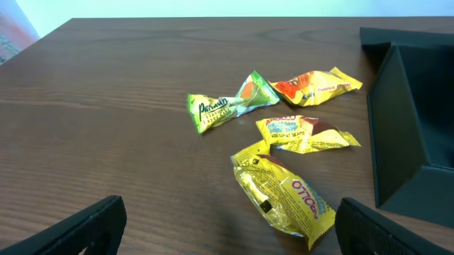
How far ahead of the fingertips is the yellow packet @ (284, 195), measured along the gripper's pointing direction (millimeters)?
89 mm.
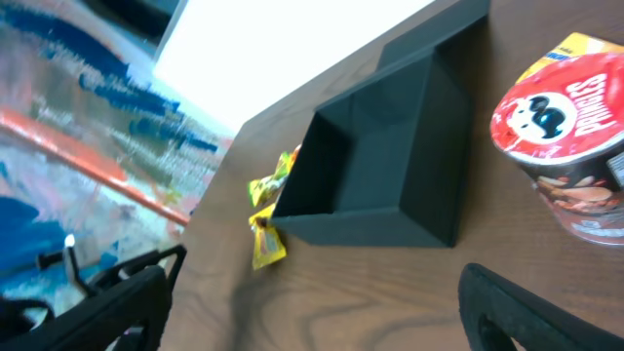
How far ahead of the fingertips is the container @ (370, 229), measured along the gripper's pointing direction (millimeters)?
175 mm.
